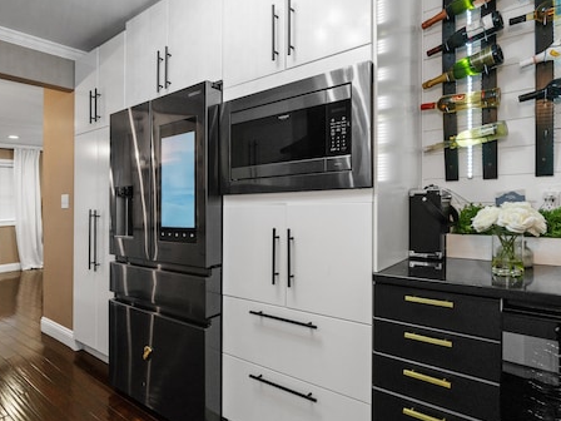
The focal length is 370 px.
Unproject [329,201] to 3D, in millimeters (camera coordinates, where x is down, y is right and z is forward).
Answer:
(-42, 215, 1644)

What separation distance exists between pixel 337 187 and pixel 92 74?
2.55 metres

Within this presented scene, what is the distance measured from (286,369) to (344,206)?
0.84 m

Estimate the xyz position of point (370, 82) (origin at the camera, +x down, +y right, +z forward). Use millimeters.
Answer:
(-520, 359, 1515)

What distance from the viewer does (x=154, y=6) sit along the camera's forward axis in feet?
7.87

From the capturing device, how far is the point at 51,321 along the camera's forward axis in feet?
12.0

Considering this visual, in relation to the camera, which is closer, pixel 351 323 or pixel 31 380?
pixel 351 323

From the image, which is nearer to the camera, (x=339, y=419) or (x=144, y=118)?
(x=339, y=419)

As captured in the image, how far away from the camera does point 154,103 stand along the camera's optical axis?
7.51 feet

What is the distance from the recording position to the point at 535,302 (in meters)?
1.18

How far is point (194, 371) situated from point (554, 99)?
220 cm

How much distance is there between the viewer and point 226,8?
1.99 metres

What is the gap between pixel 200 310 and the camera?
200cm

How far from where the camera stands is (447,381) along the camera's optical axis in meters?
1.32

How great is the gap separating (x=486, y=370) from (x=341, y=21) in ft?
4.74

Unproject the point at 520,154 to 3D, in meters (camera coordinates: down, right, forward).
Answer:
(-0.26, 1.12, 1.79)

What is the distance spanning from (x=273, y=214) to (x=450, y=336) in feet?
2.99

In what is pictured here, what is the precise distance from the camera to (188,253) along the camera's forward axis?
81.3 inches

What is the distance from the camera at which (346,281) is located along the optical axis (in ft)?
5.19

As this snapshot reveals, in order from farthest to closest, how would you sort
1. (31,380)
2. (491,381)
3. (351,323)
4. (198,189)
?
(31,380), (198,189), (351,323), (491,381)

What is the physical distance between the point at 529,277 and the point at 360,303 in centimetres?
63

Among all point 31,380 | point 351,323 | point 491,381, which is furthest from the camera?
point 31,380

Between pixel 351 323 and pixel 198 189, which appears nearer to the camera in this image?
pixel 351 323
